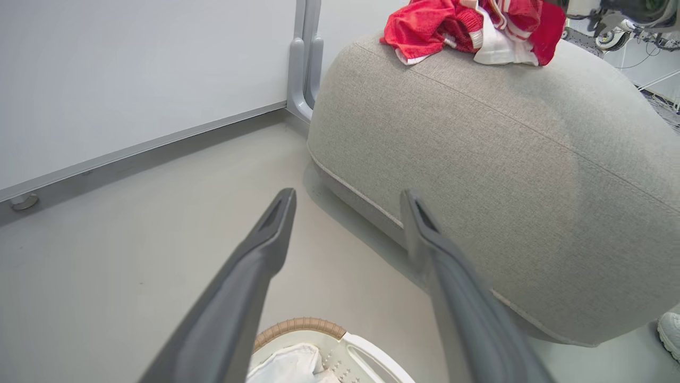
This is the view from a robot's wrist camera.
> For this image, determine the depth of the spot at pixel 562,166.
Its depth is about 273 millimeters.
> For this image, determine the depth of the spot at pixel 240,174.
Its depth is about 572 millimeters.
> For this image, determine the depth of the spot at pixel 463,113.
Its depth is about 311 millimeters.
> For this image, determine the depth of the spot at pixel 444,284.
Its depth is about 70 millimeters.
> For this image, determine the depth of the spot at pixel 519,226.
Its depth is about 305 millimeters.
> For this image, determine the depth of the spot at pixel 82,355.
Its depth is about 296 millimeters.
